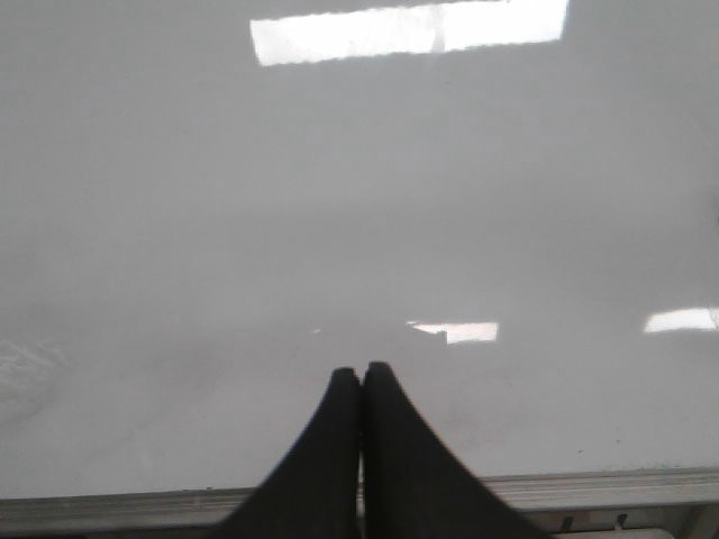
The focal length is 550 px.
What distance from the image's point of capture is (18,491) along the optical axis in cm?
31.4

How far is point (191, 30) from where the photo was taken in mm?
323

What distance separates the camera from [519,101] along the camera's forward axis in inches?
12.67

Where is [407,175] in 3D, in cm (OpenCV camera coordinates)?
(2.5, -4.8, 32.1)

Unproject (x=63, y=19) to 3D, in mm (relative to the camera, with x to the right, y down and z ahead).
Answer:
(-175, -139, 324)

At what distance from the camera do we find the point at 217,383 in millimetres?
315

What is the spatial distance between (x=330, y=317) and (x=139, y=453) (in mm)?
132

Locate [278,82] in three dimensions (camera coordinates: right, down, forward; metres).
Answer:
(-0.050, -0.103, 0.323)

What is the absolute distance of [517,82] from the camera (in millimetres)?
322

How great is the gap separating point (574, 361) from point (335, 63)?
0.220 metres

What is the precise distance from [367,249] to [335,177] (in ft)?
0.152

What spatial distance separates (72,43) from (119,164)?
0.076 meters

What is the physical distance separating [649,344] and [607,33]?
181 mm

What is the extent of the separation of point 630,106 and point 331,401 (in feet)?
0.976

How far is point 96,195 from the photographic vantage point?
1.054ft

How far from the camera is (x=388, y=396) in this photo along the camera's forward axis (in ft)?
0.320

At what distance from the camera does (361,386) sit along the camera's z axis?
0.103 metres

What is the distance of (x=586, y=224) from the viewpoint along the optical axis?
1.042 feet
